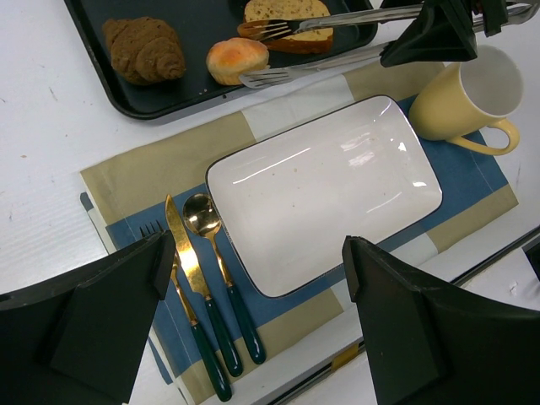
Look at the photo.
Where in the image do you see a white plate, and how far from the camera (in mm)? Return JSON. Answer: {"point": [326, 191], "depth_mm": 376}
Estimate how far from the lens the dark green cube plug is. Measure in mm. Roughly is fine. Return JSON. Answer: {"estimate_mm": null}
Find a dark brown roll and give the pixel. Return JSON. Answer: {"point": [145, 50]}
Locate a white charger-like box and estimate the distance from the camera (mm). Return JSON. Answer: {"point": null, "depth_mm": null}
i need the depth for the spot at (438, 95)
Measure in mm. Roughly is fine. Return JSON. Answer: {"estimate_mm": 360}
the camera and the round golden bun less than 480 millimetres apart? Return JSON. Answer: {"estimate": true}
